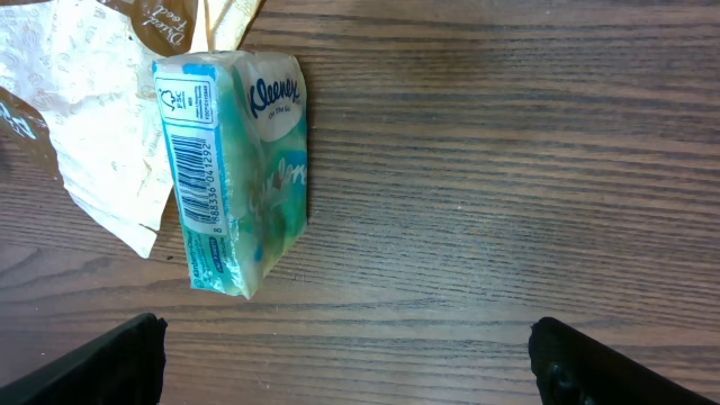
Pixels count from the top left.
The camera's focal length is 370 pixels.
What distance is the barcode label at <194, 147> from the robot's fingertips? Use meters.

0.066

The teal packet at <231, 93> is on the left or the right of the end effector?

left

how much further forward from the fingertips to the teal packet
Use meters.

0.024

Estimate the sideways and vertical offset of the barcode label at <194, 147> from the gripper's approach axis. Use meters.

left 0.044, up 0.043

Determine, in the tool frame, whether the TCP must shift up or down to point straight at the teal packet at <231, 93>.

up

